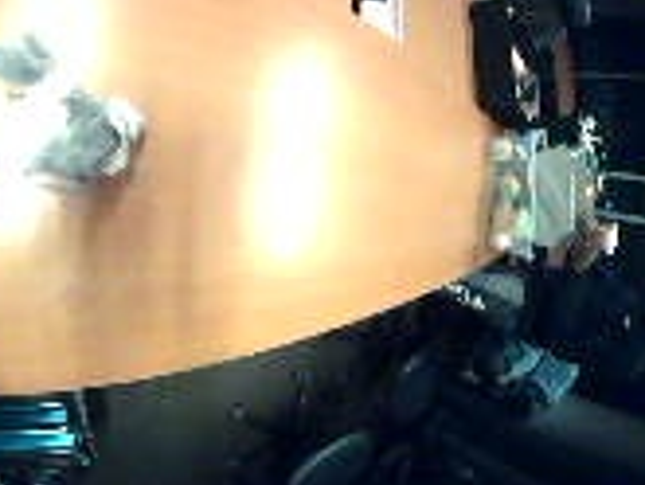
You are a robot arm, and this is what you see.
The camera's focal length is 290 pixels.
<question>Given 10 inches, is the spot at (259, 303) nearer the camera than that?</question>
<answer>No</answer>
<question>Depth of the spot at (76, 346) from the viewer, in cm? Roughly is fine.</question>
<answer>27 centimeters</answer>
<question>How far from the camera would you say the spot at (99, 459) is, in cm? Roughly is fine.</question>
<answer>93 centimeters</answer>
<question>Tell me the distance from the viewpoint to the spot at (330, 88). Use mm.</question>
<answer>456 millimeters</answer>
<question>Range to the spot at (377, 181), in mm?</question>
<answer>579 millimeters</answer>
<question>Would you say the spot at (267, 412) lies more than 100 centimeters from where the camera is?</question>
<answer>Yes</answer>
